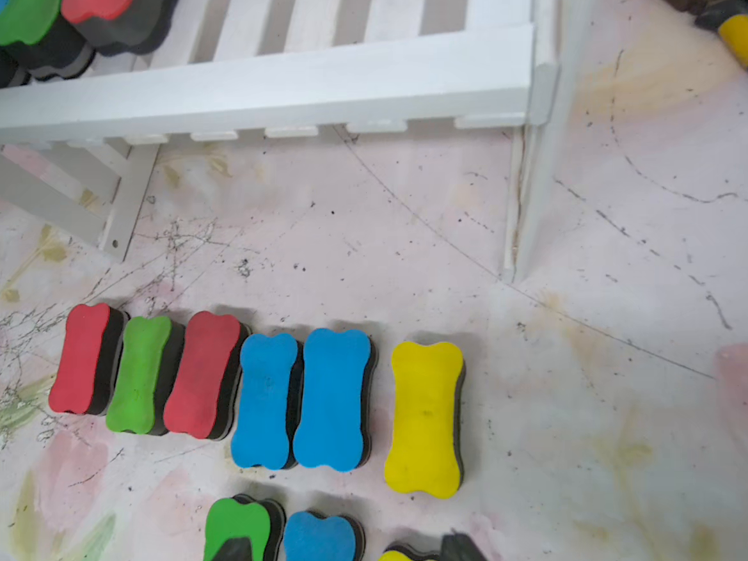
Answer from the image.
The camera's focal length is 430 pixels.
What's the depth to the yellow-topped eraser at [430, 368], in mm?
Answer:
About 220 millimeters.
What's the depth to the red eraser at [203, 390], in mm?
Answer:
About 258 millimeters.
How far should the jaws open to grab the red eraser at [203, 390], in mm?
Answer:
About 39 millimeters.
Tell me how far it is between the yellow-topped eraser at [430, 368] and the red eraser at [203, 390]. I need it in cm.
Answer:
About 13.5 centimeters.
